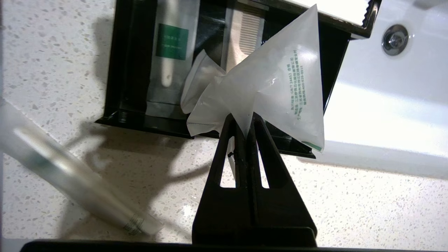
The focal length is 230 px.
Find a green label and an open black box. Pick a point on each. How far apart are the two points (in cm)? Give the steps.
Green label: pixel (171, 52), depth ~ 21.3 cm
Open black box: pixel (121, 69), depth ~ 21.2 cm
Gap across the image ~ 4.9 cm
Depth gap = 21.3 - 21.2 = 0.1 cm
Straight-line distance = sqrt(gap across the image**2 + depth gap**2) = sqrt(4.9**2 + 0.1**2) = 4.9 cm
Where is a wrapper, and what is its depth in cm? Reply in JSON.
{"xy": [246, 36], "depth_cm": 22.8}
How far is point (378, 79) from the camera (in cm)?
46.7
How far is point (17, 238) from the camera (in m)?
0.250
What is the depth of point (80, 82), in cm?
22.6
